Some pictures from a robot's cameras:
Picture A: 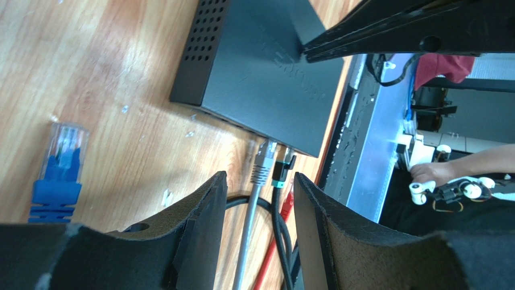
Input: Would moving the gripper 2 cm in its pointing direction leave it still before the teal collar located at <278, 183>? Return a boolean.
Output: true
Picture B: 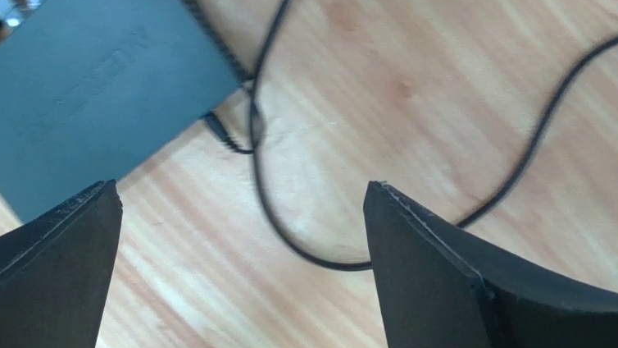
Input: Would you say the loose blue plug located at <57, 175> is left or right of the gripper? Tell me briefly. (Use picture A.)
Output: I'm going with left.
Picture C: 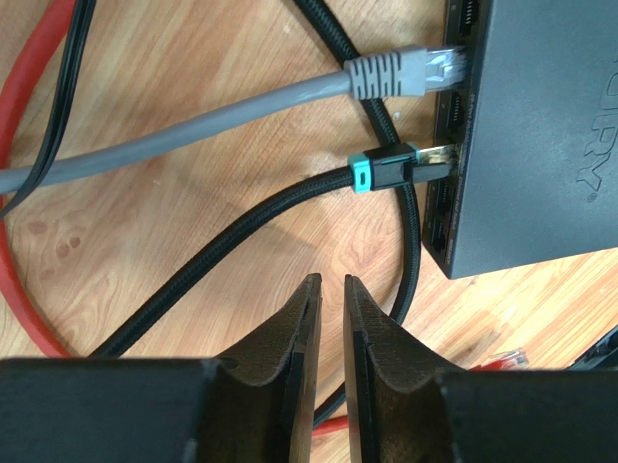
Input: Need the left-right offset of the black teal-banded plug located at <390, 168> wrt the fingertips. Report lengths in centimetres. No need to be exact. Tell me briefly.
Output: That's 2 cm right.
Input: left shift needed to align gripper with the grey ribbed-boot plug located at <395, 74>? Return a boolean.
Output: false
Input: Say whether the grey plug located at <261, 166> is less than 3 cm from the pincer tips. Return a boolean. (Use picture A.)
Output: false
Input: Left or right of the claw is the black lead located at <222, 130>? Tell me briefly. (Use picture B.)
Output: It's left for the black lead located at <222, 130>.
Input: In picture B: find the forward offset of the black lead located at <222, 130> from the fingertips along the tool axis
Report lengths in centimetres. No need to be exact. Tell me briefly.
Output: That'd be 10 cm.
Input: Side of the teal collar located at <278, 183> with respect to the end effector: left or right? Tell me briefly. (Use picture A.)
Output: Pretty sure it's right.
